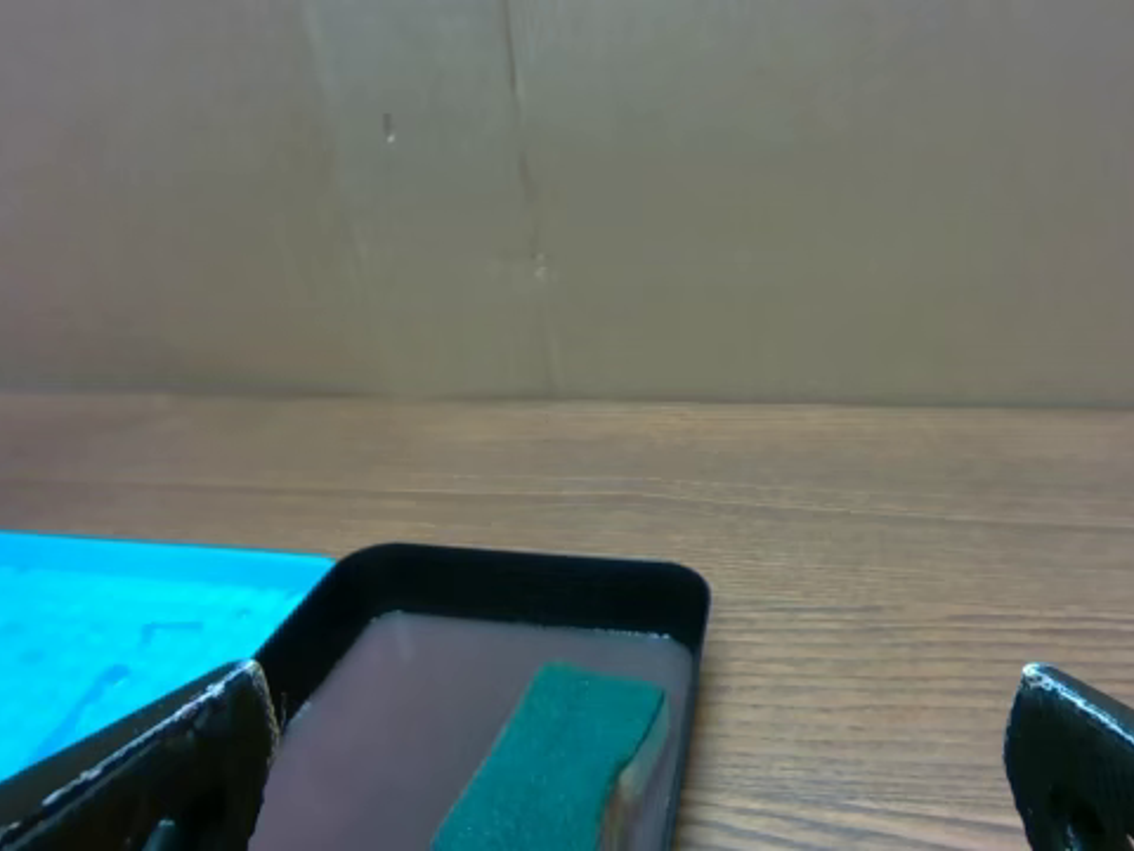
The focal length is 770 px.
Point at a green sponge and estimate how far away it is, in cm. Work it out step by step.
Position in the image: (561, 778)
Edge pixels: (496, 743), (629, 810)
Span in the image = √((629 - 496)² + (810 - 743)²) = 149 px
Real span ≈ 5.5 cm
Depth = focal length × real span / span in the image = 770 × 5.5 / 149 = 28.4 cm
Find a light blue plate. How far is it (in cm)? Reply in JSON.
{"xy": [53, 627], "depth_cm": 40.6}
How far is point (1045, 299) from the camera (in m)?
0.558
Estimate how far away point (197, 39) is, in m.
0.569
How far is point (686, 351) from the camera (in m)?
0.624
